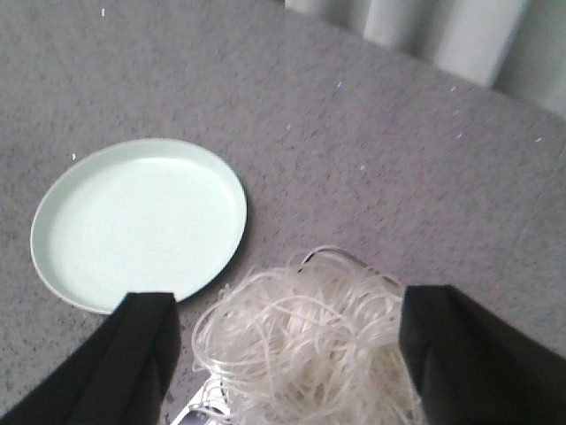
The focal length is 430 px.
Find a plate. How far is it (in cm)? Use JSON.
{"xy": [144, 216], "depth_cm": 40.6}
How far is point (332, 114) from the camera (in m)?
0.488
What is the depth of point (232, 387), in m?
0.286
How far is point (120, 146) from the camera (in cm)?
43.2
